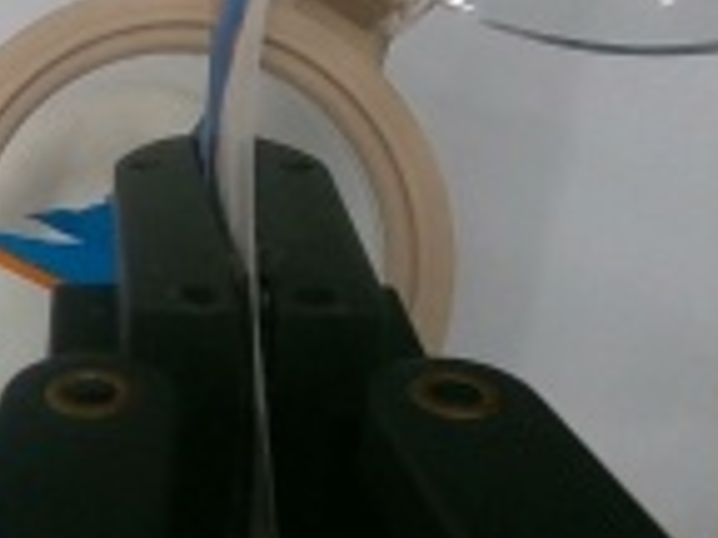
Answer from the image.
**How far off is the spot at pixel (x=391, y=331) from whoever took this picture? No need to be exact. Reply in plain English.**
It's about 0.09 m away.

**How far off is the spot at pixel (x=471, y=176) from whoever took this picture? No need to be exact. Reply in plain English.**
It's about 0.27 m away.

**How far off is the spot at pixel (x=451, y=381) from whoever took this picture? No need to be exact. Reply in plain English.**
It's about 0.08 m away.

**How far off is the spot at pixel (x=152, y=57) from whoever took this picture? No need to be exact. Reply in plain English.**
It's about 0.15 m away.

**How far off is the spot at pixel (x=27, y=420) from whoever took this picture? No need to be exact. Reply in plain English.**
It's about 0.07 m away.

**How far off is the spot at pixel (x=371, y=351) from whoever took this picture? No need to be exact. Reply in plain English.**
It's about 0.09 m away.

